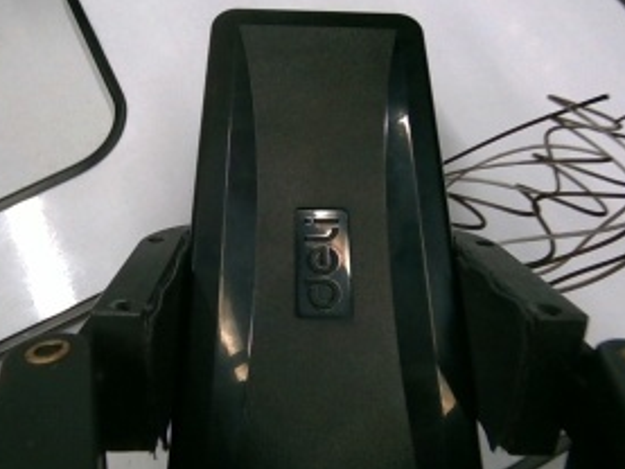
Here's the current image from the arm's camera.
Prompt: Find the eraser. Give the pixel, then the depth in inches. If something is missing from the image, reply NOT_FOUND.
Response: (317,226), 3.0 in

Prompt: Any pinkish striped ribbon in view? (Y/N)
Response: N

